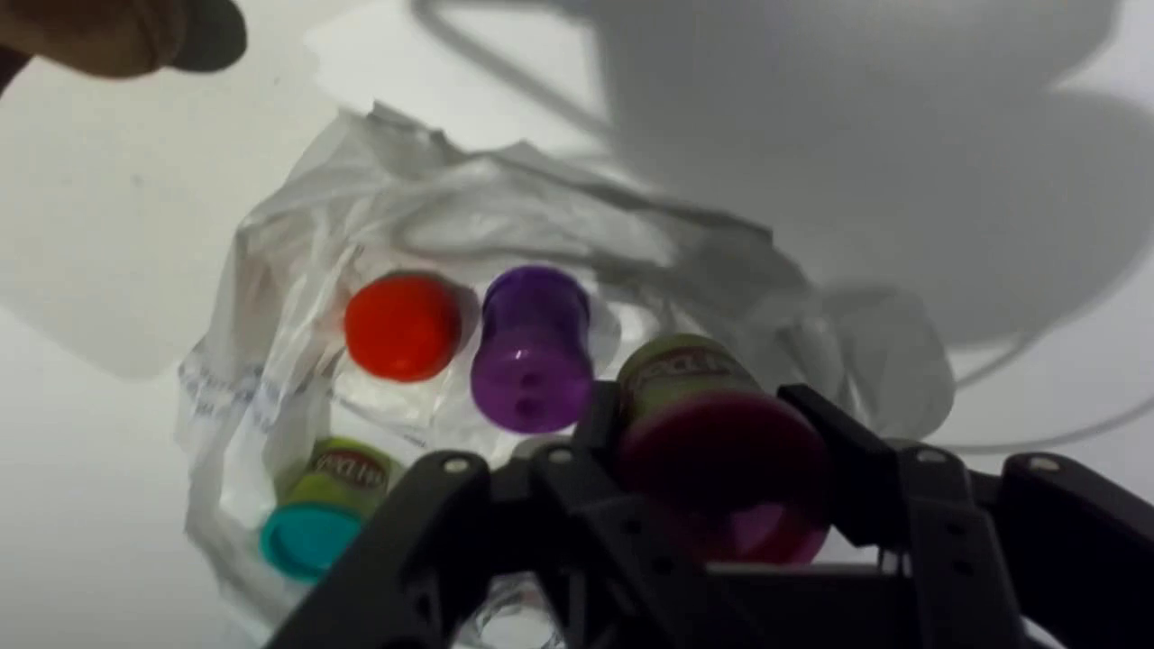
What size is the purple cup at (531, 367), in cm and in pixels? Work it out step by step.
Actual size ≈ 6.6 cm
Edge pixels: (531, 266), (531, 433)
Apparent size = 433 - 266 = 167 px
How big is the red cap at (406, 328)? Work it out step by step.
Actual size ≈ 4.3 cm
Edge pixels: (344, 328), (460, 328)
Apparent size = 460 - 344 = 116 px
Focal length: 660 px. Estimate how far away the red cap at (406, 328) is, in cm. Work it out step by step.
Depth = focal length * actual size / apparent size = 660 * 4.3 / 116 = 24.5 cm
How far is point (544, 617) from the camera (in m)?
0.268
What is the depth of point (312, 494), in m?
0.285
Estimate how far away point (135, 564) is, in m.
0.396
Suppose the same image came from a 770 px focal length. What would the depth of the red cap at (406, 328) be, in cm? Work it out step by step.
Depth = focal length * actual size / apparent size = 770 * 4.3 / 116 = 28.5 cm
